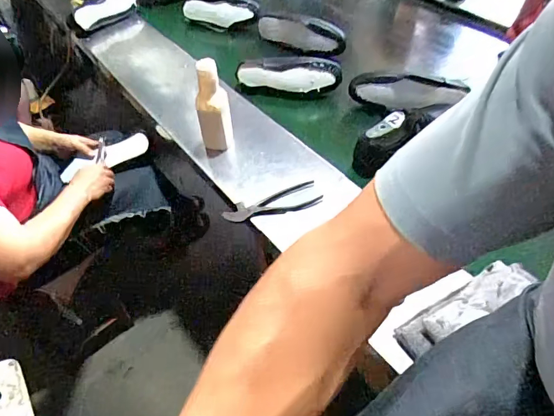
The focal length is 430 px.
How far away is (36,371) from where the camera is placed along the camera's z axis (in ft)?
3.793

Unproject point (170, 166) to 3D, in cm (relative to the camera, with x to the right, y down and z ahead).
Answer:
(-31.9, -12.3, 127.1)

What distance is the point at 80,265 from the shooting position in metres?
1.135

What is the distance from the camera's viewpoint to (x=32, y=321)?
1124 mm

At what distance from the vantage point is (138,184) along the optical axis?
117.2cm

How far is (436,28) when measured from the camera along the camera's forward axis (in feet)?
4.832

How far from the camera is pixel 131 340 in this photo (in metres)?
1.331

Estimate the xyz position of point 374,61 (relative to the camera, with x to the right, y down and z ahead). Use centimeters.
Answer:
(33.3, -50.7, 154.4)

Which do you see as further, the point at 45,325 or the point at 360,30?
the point at 360,30

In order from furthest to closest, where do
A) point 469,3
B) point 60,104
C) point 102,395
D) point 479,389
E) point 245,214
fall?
point 60,104
point 469,3
point 102,395
point 245,214
point 479,389

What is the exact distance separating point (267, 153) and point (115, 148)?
1.472 feet

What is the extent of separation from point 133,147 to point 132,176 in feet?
0.266

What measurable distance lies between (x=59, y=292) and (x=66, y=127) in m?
1.387

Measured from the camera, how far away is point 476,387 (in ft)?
1.625

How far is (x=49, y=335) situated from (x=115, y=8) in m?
1.056

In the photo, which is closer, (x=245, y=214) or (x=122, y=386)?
(x=245, y=214)

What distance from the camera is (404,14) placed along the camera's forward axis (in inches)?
60.53

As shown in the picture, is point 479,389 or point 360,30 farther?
point 360,30

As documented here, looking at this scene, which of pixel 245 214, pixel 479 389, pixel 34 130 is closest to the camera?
pixel 479 389

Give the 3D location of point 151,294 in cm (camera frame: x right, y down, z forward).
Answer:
(-39.1, 26.9, 132.0)

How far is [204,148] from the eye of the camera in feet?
3.204

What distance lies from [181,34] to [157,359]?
41.59 inches

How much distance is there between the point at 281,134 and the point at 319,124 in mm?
170
